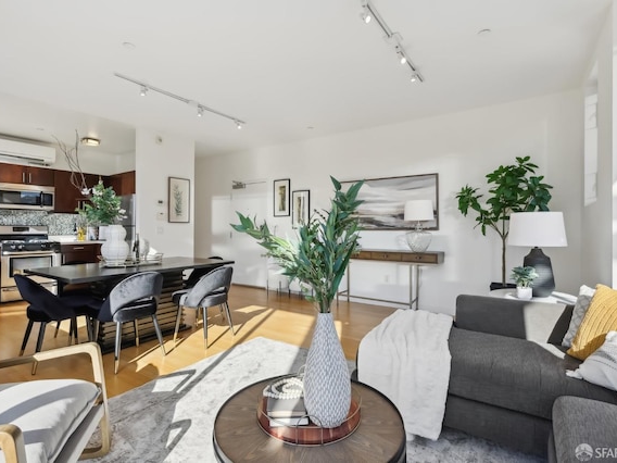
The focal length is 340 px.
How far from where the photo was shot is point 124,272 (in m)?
2.99

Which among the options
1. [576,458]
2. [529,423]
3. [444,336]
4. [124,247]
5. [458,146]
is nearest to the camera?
[576,458]

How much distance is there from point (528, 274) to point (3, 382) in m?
4.03

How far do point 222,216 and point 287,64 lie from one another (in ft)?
14.5

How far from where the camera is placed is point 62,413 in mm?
1275

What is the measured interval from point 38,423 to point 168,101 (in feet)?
12.2

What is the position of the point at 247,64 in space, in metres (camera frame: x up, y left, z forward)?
(1.57, 0.58, 3.20)

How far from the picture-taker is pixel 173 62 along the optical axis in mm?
3130

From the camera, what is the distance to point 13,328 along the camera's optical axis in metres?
3.78

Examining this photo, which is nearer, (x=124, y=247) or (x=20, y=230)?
(x=124, y=247)

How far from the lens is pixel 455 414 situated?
5.84ft

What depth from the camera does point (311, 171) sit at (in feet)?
19.3

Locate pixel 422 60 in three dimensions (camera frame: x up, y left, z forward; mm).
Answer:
(1578, -1044, 3165)

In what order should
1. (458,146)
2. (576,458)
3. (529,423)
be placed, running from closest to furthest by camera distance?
(576,458), (529,423), (458,146)

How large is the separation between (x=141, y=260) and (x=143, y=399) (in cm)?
183

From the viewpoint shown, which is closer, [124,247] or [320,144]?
[124,247]

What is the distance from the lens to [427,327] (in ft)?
7.24

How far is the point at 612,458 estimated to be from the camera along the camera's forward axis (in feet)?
3.42

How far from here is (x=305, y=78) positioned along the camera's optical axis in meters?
3.52

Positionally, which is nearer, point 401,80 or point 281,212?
point 401,80

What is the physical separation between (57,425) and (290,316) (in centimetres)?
328

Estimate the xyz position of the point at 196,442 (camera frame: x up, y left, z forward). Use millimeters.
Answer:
(-1132, 604, 1812)

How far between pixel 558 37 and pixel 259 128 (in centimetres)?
372
